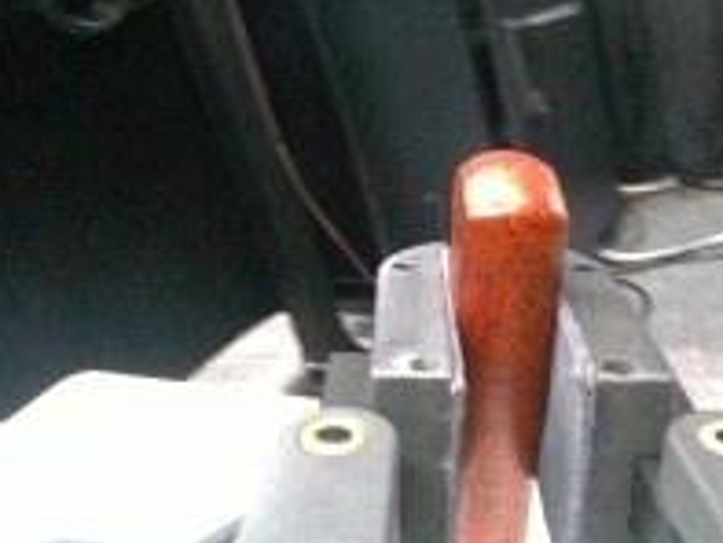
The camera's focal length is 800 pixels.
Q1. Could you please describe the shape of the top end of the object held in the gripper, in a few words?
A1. Rounded and blunt

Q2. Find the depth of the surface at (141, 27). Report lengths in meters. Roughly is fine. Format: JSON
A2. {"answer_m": 1.4}

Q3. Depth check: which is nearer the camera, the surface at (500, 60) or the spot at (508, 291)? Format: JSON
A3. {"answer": "spot at (508, 291)"}

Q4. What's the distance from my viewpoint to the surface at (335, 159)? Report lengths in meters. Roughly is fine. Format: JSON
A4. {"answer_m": 1.6}

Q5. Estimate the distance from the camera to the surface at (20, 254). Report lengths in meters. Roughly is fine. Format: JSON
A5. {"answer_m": 1.3}

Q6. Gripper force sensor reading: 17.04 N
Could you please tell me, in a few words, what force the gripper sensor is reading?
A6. 17.04 N

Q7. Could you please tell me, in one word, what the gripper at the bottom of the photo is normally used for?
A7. Grasping

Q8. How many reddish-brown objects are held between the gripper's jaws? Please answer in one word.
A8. One

